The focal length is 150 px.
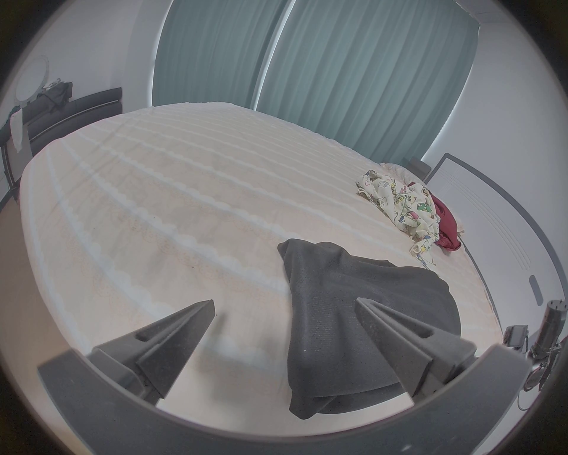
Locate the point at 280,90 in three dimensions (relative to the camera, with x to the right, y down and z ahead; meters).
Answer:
(-0.029, -1.284, 1.136)

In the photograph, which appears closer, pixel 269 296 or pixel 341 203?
pixel 269 296

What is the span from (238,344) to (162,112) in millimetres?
902

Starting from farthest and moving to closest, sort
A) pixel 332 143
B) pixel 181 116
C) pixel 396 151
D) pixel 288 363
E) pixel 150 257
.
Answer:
pixel 396 151 > pixel 332 143 > pixel 181 116 > pixel 150 257 > pixel 288 363

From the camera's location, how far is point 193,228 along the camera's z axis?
0.559ft

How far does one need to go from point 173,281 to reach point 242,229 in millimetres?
101

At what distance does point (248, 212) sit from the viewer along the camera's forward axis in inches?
8.64

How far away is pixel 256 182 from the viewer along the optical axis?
283mm

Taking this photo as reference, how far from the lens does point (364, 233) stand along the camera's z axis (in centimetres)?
28.2

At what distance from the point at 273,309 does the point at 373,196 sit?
0.420 m

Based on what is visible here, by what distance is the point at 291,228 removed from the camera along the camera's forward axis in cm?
22.5

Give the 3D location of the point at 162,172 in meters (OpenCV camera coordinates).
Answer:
(-0.213, -0.097, 0.219)

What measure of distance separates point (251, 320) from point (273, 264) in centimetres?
6.7

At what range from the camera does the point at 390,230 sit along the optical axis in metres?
0.335

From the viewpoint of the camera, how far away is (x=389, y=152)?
1.307 m

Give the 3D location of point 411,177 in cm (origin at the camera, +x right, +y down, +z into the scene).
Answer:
(86.5, -33.9, 82.2)

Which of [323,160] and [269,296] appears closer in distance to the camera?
[269,296]

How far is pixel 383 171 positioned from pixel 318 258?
1.100 m

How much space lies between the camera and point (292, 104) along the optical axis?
3.966ft

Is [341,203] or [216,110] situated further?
[216,110]

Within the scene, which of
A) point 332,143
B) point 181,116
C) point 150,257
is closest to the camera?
point 150,257

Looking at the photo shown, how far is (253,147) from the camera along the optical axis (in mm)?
411

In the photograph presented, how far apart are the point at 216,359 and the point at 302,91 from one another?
1704mm
